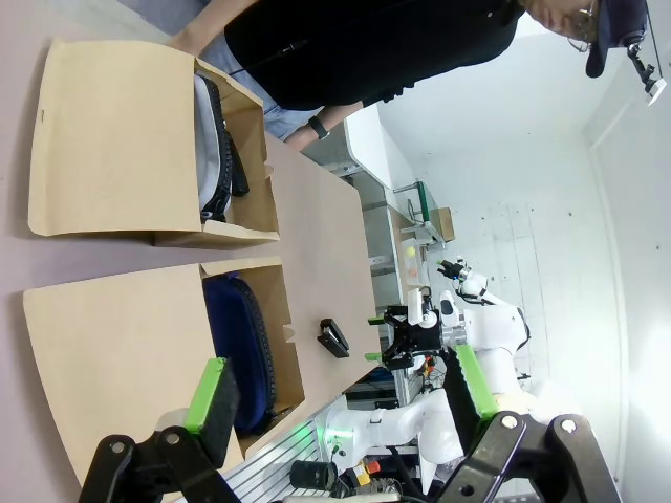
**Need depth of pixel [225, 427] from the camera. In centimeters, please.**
11.3 cm or so.

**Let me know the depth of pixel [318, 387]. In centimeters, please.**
Its depth is about 78.9 cm.

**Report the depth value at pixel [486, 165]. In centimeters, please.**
About 301.3 cm.

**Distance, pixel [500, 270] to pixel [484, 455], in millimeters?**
~3134 mm

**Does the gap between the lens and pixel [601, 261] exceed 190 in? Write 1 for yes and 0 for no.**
0

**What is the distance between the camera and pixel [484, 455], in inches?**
3.2 in, roughly.

